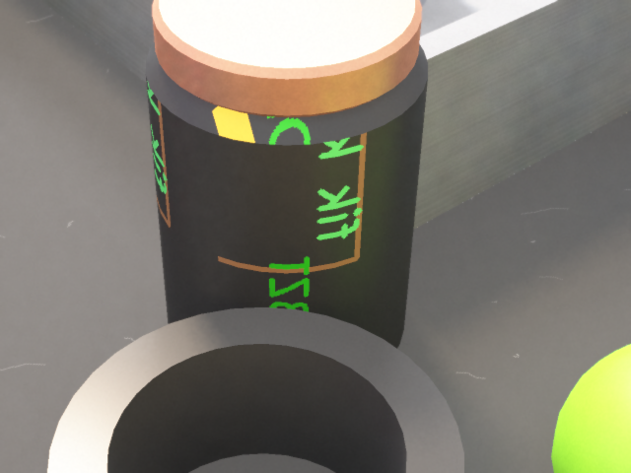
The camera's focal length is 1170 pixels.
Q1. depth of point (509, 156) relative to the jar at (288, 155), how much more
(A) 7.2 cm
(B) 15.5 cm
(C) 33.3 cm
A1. (B)

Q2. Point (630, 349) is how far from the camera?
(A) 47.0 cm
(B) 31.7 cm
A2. (B)

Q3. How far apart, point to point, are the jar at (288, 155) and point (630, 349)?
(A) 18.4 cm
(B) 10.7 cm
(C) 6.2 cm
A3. (B)

